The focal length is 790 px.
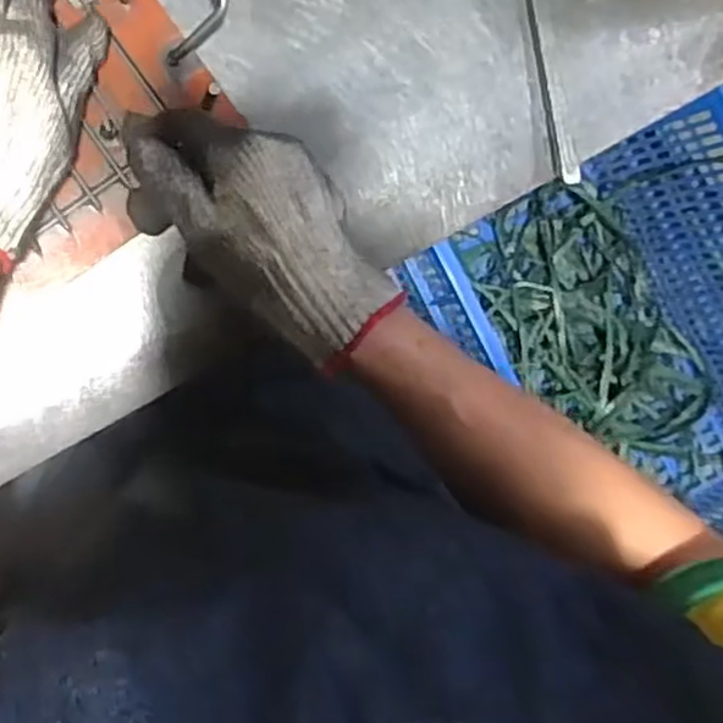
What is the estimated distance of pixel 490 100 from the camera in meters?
0.473

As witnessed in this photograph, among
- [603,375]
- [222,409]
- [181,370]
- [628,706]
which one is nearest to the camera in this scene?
[628,706]

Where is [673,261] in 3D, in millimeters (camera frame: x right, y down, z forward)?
(415, -153, 1226)

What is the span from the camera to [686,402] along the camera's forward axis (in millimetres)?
1300

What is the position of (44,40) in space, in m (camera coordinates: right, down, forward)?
(-0.150, -0.153, 0.338)

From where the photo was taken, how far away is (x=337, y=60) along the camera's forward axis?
44.4 centimetres

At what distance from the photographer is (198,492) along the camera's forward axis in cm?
38.4

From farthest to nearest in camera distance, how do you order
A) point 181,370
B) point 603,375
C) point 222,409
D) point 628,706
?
point 603,375, point 222,409, point 181,370, point 628,706

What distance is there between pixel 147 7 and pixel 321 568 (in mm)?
300

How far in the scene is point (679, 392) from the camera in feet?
4.263

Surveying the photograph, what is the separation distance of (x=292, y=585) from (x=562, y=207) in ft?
3.353

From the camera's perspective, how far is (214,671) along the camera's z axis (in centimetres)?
27.3

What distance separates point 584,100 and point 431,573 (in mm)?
310

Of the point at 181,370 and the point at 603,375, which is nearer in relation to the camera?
the point at 181,370

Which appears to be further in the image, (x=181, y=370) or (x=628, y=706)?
(x=181, y=370)

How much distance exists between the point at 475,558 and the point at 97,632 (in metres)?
0.141

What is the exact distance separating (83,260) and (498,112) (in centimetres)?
25.6

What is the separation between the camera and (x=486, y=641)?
28.4 cm

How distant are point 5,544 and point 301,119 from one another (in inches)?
12.63

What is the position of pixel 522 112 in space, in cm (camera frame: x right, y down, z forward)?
(9.0, -14.8, 47.8)

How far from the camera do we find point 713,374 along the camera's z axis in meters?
1.277

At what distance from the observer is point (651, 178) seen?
1.162 m
